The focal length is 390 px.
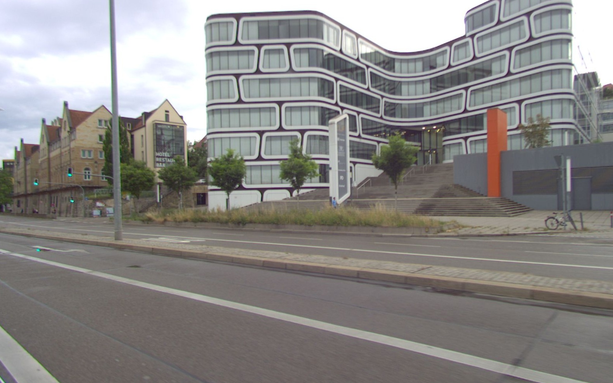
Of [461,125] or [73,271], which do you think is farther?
[461,125]

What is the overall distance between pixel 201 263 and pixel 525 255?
33.3 feet

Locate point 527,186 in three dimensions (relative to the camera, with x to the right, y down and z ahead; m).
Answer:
(20.42, -0.42, 35.26)

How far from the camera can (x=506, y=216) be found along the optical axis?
2767 centimetres

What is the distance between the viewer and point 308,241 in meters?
19.1

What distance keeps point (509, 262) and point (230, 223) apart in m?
22.7

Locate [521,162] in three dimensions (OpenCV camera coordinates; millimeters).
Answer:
(20000, -2629, 35548)

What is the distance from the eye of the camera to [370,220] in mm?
21987

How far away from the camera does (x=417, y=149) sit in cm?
2219

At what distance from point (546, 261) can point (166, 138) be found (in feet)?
246

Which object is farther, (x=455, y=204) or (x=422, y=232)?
(x=455, y=204)

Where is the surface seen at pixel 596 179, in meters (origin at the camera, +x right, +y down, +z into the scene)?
(24.34, -1.01, 31.79)

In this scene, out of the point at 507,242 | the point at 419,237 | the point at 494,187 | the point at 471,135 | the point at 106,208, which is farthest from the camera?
the point at 106,208

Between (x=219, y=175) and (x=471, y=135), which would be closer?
(x=219, y=175)

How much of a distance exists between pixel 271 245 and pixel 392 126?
162 feet

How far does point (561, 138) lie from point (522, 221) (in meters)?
28.1

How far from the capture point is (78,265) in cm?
1110

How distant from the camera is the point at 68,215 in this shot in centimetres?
7446

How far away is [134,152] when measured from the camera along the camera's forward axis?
257 feet

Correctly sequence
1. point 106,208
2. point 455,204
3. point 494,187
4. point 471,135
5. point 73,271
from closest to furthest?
point 73,271
point 455,204
point 494,187
point 471,135
point 106,208

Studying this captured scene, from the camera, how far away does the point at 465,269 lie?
9224 millimetres

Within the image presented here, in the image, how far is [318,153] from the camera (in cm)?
4888

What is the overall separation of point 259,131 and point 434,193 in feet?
75.6
